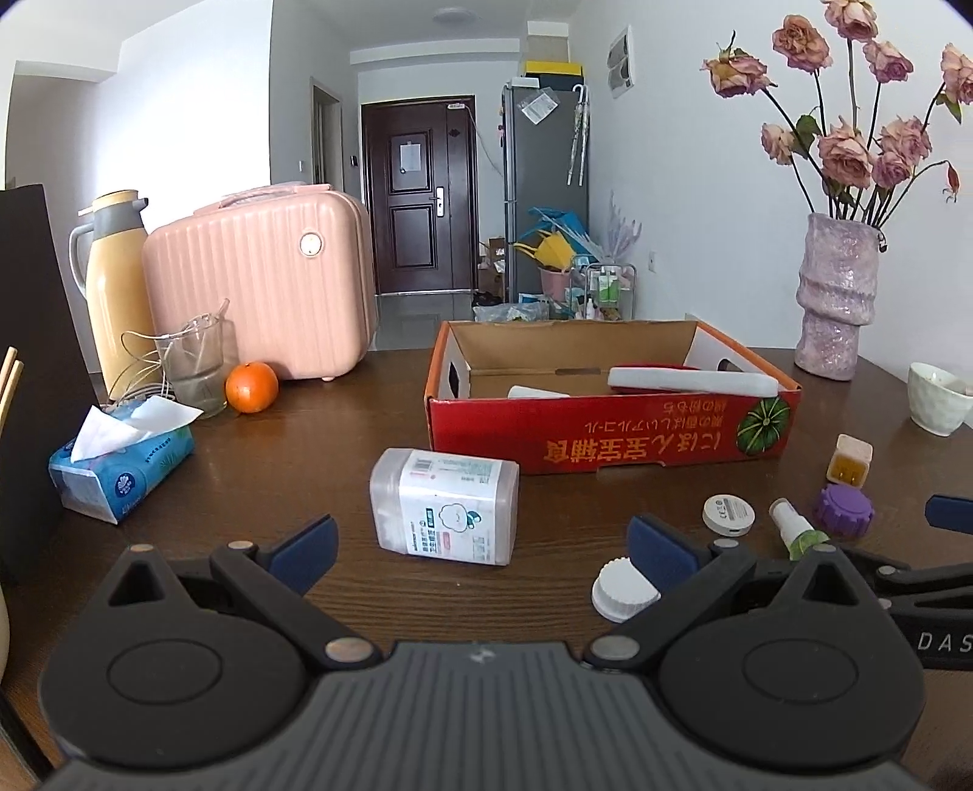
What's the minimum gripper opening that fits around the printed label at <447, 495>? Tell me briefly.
Something like 5.4 centimeters.
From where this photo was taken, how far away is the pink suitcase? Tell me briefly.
Close to 47.2 centimeters.
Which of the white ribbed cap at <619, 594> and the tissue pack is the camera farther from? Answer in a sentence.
The tissue pack, it's more distant.
